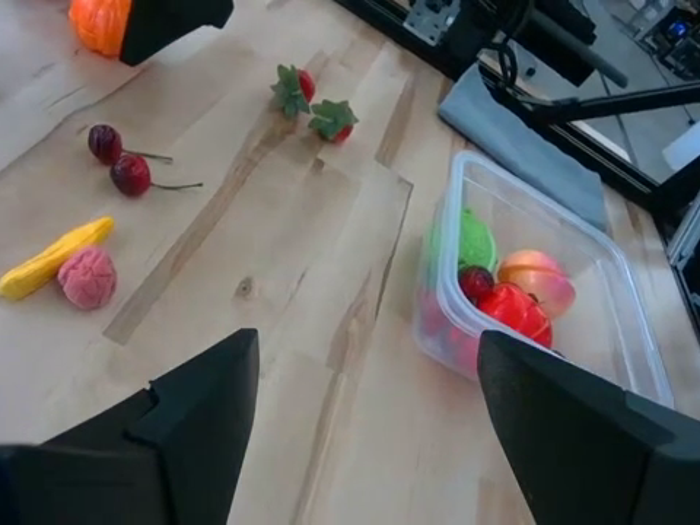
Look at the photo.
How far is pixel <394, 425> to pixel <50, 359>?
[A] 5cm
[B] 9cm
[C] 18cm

C

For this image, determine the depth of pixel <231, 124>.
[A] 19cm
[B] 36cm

B

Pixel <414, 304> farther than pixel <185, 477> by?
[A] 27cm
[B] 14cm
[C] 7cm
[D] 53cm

A

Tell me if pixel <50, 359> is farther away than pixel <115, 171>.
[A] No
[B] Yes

A

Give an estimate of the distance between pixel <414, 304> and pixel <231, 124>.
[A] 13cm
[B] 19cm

B

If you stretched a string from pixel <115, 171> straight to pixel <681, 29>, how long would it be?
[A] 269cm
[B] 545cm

B

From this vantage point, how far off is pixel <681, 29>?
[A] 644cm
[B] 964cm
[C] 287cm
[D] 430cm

D

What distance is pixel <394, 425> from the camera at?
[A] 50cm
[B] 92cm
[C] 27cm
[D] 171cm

C

